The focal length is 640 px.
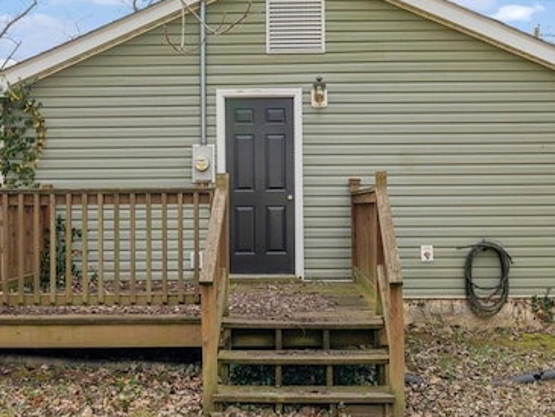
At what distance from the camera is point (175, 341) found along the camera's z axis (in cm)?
501

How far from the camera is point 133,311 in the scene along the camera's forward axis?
5555mm

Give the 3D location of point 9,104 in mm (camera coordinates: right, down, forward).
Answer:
(-2812, -1098, 6812)

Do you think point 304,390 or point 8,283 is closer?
point 304,390

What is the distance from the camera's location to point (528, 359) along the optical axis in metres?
5.93

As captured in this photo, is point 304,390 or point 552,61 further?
point 552,61

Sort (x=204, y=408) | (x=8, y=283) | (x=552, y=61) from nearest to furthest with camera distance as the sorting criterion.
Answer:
1. (x=204, y=408)
2. (x=8, y=283)
3. (x=552, y=61)

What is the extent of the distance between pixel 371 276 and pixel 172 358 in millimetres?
1775

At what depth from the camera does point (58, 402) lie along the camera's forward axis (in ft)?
14.9

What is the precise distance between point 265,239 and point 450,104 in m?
2.50

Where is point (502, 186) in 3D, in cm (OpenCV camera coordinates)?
(246, -24, 698)

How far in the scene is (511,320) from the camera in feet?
23.1

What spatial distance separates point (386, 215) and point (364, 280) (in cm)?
137

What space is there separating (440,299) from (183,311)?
119 inches

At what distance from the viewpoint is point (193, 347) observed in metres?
5.18

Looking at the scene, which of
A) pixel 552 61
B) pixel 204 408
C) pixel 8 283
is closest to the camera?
pixel 204 408

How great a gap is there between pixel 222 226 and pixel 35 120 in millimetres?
3087

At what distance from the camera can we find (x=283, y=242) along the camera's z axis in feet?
23.0

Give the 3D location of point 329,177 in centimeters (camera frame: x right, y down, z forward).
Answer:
(56, -34, 697)

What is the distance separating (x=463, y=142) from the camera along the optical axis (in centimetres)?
697

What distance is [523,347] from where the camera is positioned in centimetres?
640

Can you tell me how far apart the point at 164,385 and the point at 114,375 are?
493 mm

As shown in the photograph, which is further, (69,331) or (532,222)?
(532,222)
